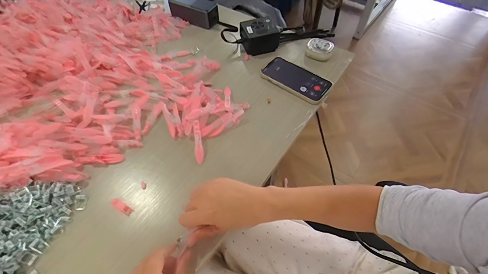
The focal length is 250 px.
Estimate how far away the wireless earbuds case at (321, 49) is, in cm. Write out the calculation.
Edges: (306, 45), (332, 53)
True size ≈ 6.3 cm
Size in the image = √((332 − 306)² + (53 − 45)²) = 27 px
Distance from the camera = focal length × true size ÷ size in the image = 250 × 6.3 ÷ 27 = 58.3 cm
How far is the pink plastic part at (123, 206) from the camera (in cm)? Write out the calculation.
Edges: (111, 200), (131, 212)
True size ≈ 3.6 cm
Size in the image = √((131 − 111)² + (212 − 200)²) = 23 px
Distance from the camera = focal length × true size ÷ size in the image = 250 × 3.6 ÷ 23 = 39.1 cm
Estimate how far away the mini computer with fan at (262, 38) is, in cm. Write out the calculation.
Edges: (239, 35), (279, 35)
True size ≈ 9.5 cm
Size in the image = 279 − 239 = 40 px
Distance from the camera = focal length × true size ÷ size in the image = 250 × 9.5 ÷ 40 = 59.4 cm
